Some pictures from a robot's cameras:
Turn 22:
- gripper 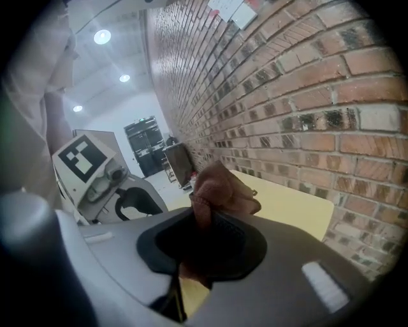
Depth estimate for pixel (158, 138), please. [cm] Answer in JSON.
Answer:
{"answer_cm": 497.1}
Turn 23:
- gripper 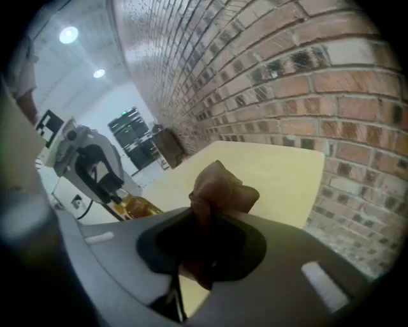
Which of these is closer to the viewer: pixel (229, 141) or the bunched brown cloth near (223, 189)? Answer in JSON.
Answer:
{"answer": "bunched brown cloth near (223, 189)"}
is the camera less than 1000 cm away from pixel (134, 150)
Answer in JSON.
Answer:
{"answer": true}
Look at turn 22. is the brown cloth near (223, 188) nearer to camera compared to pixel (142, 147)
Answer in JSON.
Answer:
{"answer": true}
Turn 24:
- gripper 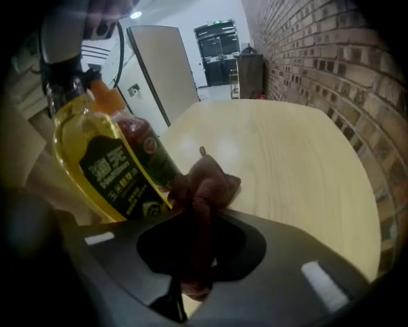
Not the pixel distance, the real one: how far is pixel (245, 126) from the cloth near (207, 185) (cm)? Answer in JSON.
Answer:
{"answer_cm": 20.4}
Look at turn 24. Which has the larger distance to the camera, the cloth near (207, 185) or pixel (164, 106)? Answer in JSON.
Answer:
{"answer": "pixel (164, 106)"}
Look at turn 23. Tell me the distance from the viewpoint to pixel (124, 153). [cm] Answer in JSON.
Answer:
{"answer_cm": 428.4}
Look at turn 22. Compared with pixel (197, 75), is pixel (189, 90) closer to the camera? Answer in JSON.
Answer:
{"answer": false}
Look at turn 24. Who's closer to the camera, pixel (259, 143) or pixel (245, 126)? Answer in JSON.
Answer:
{"answer": "pixel (259, 143)"}
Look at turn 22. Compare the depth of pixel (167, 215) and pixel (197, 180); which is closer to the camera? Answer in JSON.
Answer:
{"answer": "pixel (167, 215)"}
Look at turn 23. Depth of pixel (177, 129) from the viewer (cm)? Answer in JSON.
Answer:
{"answer_cm": 157.2}
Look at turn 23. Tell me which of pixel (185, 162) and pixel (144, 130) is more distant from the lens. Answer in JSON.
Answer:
{"answer": "pixel (144, 130)"}
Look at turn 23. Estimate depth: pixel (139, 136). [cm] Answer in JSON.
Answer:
{"answer_cm": 450.7}
